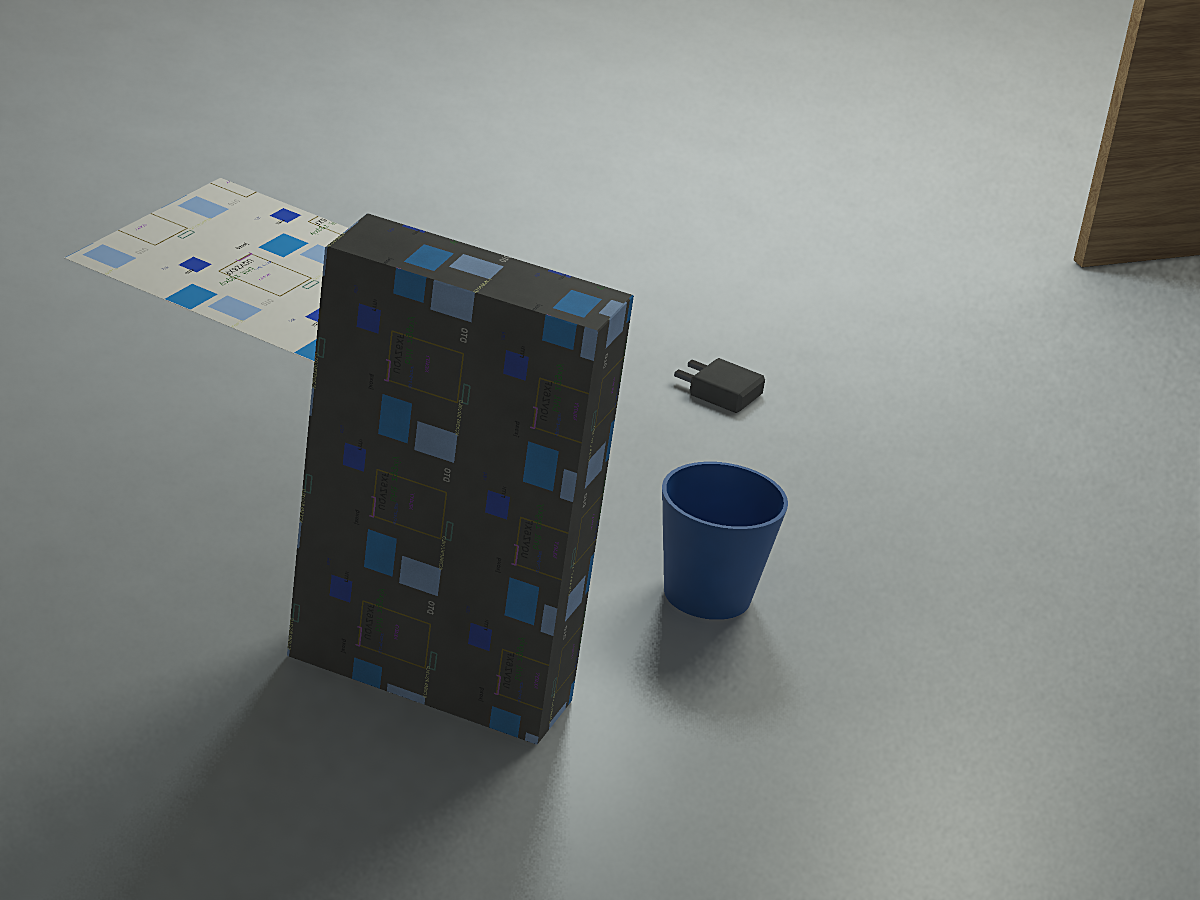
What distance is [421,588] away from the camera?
190.1cm

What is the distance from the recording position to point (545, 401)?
1803 mm

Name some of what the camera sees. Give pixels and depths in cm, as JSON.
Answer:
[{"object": "cup", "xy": [717, 536], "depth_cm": 202.6}]

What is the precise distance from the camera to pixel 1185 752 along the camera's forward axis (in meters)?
2.009

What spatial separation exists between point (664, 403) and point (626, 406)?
32 mm

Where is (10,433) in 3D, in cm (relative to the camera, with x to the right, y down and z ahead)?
(-42.8, -1.2, 216.6)

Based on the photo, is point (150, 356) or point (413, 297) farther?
point (150, 356)

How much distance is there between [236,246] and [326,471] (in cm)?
61.6

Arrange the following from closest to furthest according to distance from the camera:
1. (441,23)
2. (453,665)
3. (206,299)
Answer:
(453,665) < (206,299) < (441,23)

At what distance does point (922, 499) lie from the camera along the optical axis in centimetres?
225.4

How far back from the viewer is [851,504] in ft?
7.330

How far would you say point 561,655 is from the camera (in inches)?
75.14

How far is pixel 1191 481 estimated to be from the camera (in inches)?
91.84

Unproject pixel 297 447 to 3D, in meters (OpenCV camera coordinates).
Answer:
(-0.223, -0.002, 2.201)

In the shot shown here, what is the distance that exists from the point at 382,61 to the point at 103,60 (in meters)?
0.264

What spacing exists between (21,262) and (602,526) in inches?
22.02

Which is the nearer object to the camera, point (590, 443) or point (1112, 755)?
point (590, 443)

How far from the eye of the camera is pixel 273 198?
8.371 feet
